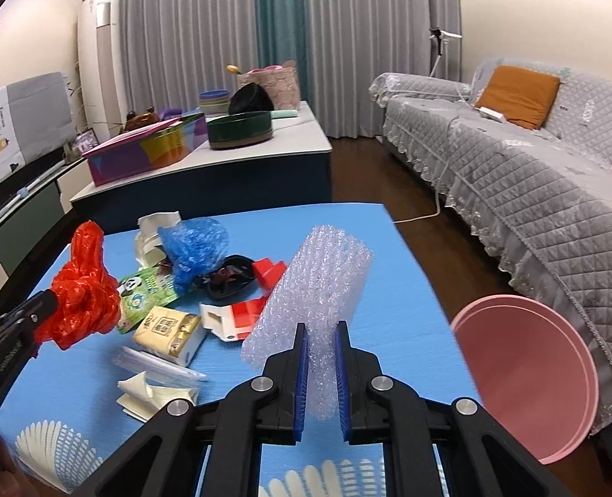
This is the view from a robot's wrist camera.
<question>how far past the spot at (206, 278) is the spot at (441, 296), depth-wise</question>
<answer>40.6 centimetres</answer>
<question>how far past the spot at (540, 365) is the spot at (93, 206), depth-wise</question>
<answer>18.2 centimetres</answer>
<question>how far past the spot at (544, 176) is the spot at (302, 41), depth-wise</question>
<answer>124.5 centimetres</answer>
<question>The spot at (242, 72) closer than 83 centimetres to the lens? (Y/N)</question>
<answer>N</answer>
<question>So how far is the spot at (93, 206) from the spot at (242, 72)?</question>
<answer>189.3 centimetres</answer>
